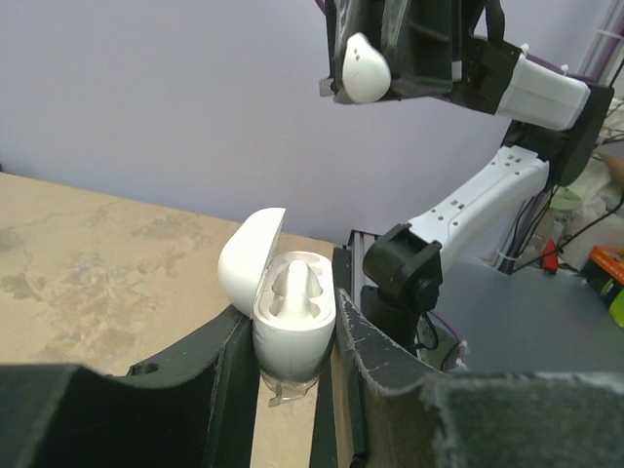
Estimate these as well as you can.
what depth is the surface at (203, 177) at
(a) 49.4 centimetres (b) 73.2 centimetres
b
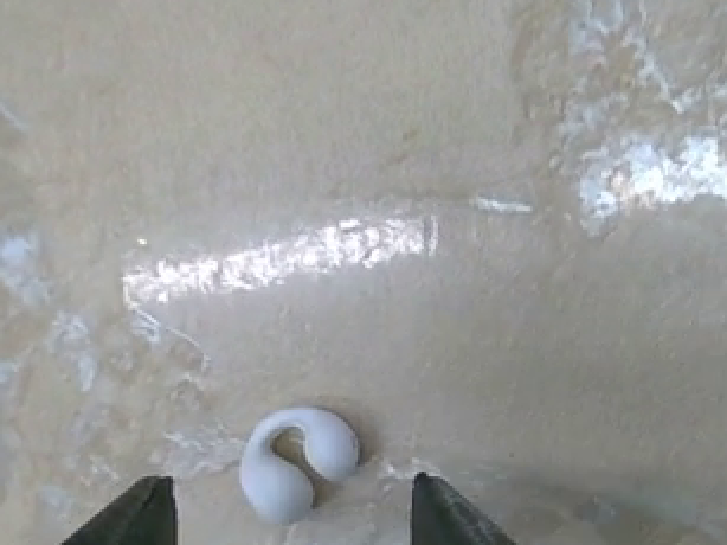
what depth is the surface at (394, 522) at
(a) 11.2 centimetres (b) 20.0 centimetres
b
